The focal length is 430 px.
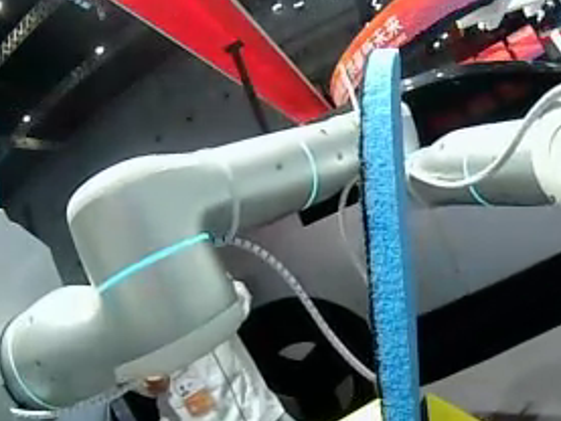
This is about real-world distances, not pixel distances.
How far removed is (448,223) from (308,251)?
0.884m

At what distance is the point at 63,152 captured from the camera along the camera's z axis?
6.652m

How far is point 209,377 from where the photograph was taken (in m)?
1.268

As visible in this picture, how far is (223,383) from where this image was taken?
1.273 metres

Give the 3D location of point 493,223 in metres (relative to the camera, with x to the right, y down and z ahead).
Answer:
(1.251, 0.068, 2.318)

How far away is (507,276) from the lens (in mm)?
2290

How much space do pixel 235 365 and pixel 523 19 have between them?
24.028 feet

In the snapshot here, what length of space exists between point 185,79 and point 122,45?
4.149ft

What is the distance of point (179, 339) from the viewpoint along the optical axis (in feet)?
1.139

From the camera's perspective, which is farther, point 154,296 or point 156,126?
point 156,126

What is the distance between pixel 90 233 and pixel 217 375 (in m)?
1.047

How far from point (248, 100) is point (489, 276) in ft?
17.209

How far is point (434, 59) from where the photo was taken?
6287 millimetres

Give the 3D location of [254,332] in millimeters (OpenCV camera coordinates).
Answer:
(-193, 782, 2721)

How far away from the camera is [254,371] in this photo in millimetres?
1391

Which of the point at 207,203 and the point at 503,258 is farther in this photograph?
the point at 503,258

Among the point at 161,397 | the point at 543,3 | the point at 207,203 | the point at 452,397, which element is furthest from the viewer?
the point at 543,3

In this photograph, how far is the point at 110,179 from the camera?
0.366 m

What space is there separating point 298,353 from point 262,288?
1.568 ft

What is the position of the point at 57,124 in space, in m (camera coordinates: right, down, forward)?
(-3.943, -1.489, 6.629)

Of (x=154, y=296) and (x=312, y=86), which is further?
(x=312, y=86)

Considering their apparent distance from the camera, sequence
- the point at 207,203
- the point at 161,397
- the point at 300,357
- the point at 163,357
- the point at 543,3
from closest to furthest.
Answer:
the point at 163,357
the point at 207,203
the point at 161,397
the point at 300,357
the point at 543,3

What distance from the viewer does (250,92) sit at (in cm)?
680.0
